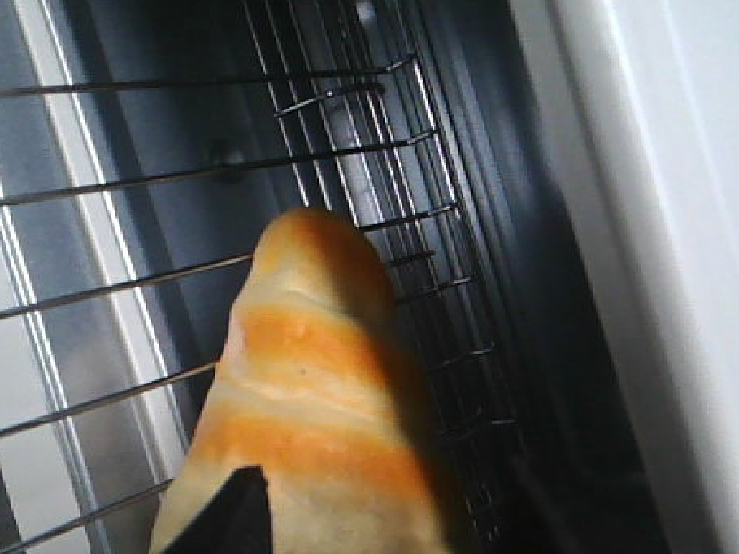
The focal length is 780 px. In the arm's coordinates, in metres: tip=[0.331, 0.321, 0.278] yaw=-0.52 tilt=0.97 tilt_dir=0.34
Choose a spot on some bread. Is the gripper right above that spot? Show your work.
Bread: at (316, 397)
Where the gripper would land: (79, 550)
Gap right in the image ≈ 0.019 m
Gap up in the image ≈ 0.028 m
Image right, in the arm's axes = (cos(yaw), sin(yaw)) = (cos(-0.52), sin(-0.52)) = (0.868, -0.497)
Image up, in the arm's axes = (-sin(yaw), cos(yaw)) = (0.497, 0.868)
Move = gap right × image right + gap up × image up = 0.019 × (0.868, -0.497) + 0.028 × (0.497, 0.868) = (0.030, 0.015) m
Target = tip + move = (0.331, 0.321) + (0.030, 0.015) = (0.361, 0.336) m
Length of the move = √(0.030² + 0.015²) = 0.034 m
Lined up (within 0.02 m)? 0.034 ≥ 0.02, so no
